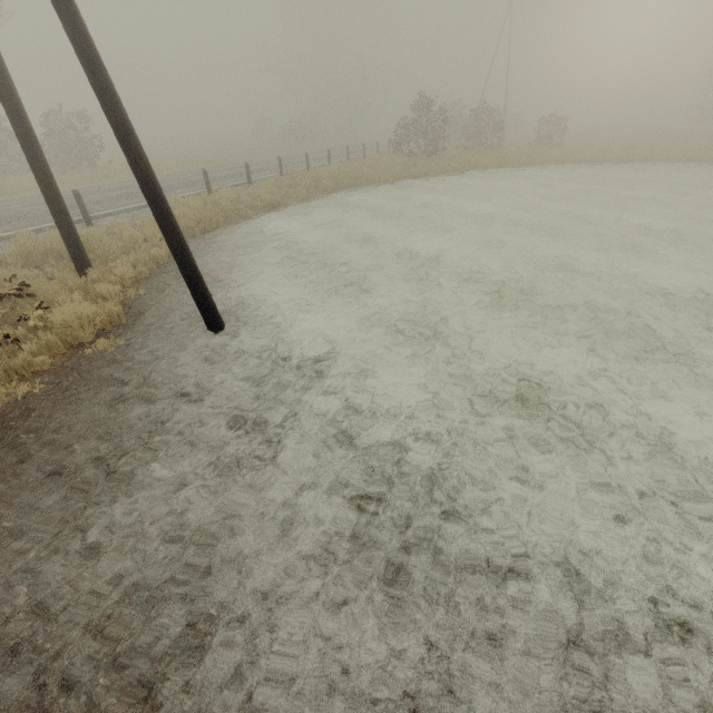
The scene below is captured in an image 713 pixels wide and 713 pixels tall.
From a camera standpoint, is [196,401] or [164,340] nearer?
[196,401]

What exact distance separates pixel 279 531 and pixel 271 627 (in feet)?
2.33

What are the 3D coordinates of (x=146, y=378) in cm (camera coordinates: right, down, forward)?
(-289, 30, 490)

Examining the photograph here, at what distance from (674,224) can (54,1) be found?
15329mm

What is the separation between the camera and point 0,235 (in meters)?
9.97

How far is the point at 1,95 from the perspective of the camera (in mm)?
5551

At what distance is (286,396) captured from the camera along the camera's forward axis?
15.1ft

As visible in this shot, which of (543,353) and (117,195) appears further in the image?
(117,195)

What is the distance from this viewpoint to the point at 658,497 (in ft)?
11.1

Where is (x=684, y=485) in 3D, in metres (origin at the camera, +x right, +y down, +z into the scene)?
(3.22, 1.26, 3.49)

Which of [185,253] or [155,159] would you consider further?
[155,159]

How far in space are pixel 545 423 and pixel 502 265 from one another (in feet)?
17.9

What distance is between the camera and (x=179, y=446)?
3.90 meters

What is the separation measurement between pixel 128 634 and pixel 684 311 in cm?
903

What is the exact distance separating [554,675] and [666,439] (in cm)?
299

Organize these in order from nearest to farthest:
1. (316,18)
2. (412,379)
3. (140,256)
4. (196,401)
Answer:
1. (196,401)
2. (412,379)
3. (140,256)
4. (316,18)

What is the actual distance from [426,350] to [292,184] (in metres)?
13.5

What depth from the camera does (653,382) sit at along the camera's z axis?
4.83 meters

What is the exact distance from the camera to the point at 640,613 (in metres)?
2.60

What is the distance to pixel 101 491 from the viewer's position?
3428 mm

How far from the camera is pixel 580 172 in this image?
20.5 meters

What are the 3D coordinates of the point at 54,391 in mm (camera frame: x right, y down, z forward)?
(-3951, 458, 4656)

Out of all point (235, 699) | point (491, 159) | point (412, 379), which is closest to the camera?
point (235, 699)
